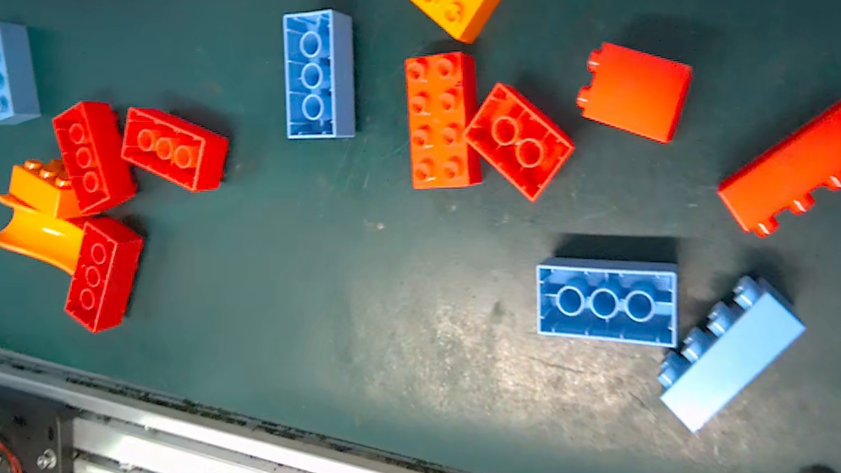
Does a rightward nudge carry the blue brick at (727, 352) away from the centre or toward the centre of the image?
away from the centre

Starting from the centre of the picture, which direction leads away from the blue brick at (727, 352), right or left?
left

